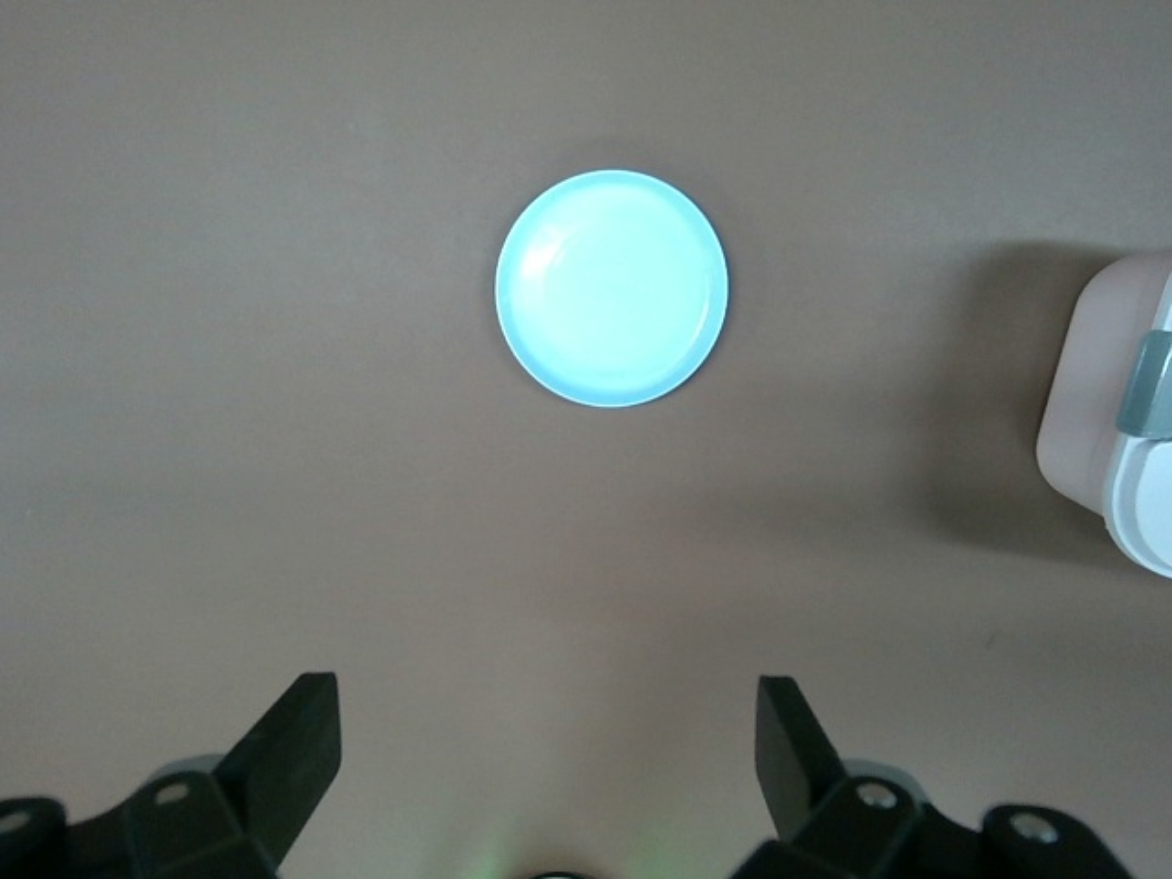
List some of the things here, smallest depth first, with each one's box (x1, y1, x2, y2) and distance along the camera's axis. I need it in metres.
1. white plastic food container: [1036, 251, 1172, 577], 0.472 m
2. light blue plate: [496, 170, 729, 407], 0.573 m

